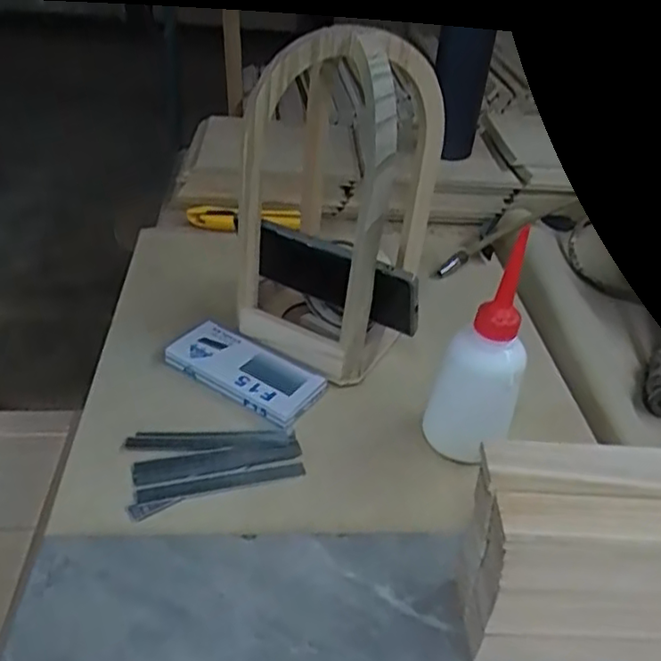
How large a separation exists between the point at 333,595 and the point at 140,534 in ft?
0.42

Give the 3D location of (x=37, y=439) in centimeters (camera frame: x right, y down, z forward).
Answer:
(-31.0, 11.6, 70.8)

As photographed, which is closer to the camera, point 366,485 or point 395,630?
point 395,630

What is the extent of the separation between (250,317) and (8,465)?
30.7 centimetres

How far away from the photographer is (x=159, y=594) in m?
0.38

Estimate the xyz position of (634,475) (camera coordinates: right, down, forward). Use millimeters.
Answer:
(150, 71, 329)

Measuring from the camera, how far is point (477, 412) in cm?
46.9

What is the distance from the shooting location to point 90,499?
441mm

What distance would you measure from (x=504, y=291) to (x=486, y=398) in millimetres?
77

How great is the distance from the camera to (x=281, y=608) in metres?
0.38

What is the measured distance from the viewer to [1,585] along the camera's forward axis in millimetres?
562

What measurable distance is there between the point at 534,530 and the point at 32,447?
56.3 cm

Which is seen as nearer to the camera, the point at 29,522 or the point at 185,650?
the point at 185,650

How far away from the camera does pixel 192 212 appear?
0.76 metres

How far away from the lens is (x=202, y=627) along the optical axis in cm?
36.8

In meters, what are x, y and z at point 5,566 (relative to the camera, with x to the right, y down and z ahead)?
(-0.282, 0.205, 0.581)

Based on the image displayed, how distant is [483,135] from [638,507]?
64.0 centimetres

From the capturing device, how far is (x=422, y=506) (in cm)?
47.8

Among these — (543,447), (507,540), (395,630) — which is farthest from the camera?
(395,630)

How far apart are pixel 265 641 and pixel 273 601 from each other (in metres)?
0.02

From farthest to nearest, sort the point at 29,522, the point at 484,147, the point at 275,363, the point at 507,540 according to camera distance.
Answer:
the point at 484,147, the point at 29,522, the point at 275,363, the point at 507,540

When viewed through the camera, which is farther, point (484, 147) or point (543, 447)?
point (484, 147)

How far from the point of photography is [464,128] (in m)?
0.81
